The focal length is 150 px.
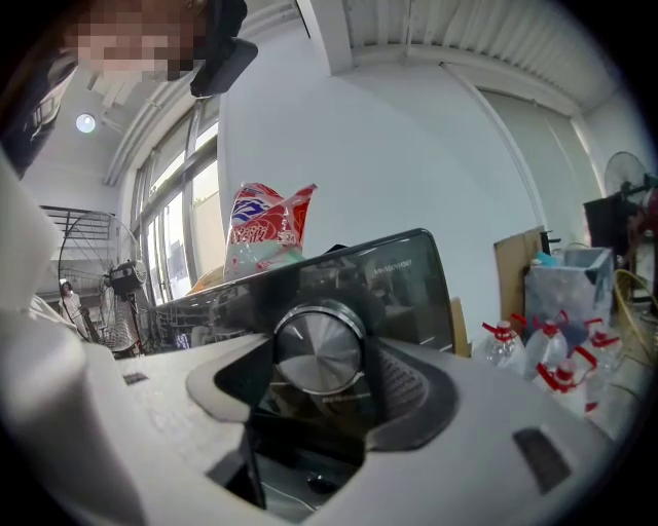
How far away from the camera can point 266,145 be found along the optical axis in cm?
95.3

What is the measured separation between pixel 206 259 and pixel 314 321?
1951 mm

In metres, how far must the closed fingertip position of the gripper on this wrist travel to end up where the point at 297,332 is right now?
0.020

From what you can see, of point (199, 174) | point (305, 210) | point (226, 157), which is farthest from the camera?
point (199, 174)

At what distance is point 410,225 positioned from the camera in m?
0.768

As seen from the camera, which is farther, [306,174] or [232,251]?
[306,174]

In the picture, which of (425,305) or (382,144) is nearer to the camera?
(425,305)

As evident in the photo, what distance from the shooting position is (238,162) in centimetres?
101.5

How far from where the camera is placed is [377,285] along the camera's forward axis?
112 mm

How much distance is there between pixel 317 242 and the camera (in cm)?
89.1

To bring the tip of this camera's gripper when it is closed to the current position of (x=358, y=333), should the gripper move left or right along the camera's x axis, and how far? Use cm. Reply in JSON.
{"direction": "right", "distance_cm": 3.0}

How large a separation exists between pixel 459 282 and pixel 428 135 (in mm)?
931

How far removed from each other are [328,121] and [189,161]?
196.7 cm

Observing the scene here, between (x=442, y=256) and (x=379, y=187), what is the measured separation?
0.521 m

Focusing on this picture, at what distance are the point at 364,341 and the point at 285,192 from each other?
1.008m

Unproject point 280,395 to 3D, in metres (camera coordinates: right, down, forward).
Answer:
(-0.040, 0.129, 0.121)

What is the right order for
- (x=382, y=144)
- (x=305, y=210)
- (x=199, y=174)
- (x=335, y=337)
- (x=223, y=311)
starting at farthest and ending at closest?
(x=199, y=174)
(x=382, y=144)
(x=305, y=210)
(x=223, y=311)
(x=335, y=337)

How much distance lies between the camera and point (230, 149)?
3.399ft

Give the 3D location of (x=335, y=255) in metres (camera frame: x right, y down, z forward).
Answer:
(0.011, -0.006, 0.118)

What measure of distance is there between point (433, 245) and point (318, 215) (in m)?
0.827

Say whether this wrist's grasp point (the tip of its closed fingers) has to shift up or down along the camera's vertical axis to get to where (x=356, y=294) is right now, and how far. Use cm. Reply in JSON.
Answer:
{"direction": "up", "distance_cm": 2.7}

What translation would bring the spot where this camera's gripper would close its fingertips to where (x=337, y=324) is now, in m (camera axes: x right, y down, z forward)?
(0.017, -0.016, -0.018)

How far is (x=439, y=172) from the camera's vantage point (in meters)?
0.710

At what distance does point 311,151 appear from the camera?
0.880m

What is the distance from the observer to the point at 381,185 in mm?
795

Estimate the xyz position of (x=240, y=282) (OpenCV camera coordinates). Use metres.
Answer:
(-0.073, 0.018, 0.130)
